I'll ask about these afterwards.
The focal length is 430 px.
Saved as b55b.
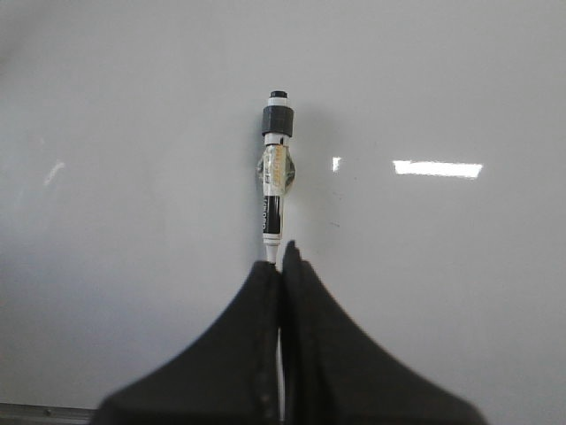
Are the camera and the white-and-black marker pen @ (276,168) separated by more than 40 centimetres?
no
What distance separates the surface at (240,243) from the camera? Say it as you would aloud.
thirty-six centimetres
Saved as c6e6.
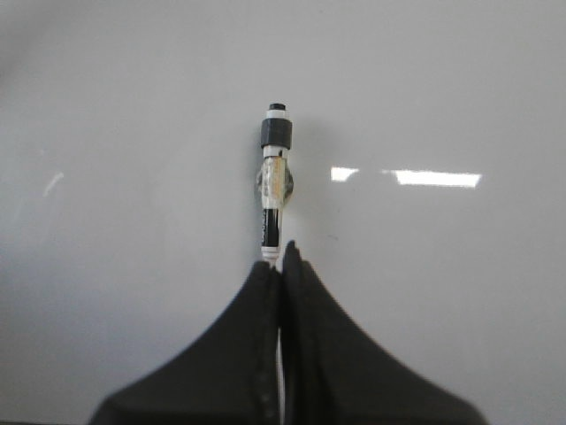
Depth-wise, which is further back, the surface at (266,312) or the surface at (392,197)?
the surface at (392,197)
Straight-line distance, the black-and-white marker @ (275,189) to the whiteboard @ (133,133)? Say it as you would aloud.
fourteen centimetres
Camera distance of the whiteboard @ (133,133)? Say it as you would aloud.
thirty-eight centimetres
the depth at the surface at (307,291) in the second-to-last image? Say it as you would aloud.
ten centimetres
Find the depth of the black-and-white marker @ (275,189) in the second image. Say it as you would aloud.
thirty-four centimetres
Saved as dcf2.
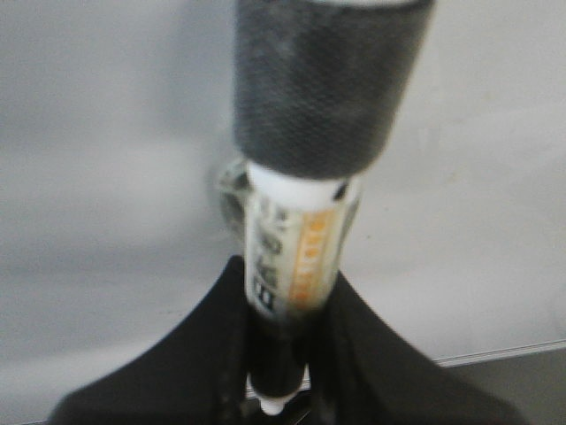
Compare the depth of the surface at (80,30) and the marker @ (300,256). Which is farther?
the surface at (80,30)
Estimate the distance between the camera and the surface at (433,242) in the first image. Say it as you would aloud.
thirty-five centimetres
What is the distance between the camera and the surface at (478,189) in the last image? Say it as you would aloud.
seventeen centimetres
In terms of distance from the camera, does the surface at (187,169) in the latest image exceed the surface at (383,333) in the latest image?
yes
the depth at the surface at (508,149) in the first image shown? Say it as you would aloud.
thirty-five centimetres
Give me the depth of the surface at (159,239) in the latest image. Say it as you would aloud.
seventeen centimetres
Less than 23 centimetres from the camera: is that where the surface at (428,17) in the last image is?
yes
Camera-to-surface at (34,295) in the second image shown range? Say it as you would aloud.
thirty-eight centimetres
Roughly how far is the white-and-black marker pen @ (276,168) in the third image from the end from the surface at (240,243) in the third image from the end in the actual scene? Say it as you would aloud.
eight centimetres
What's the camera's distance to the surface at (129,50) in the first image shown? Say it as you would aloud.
thirty-eight centimetres
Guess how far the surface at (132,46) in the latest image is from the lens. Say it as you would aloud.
twelve centimetres
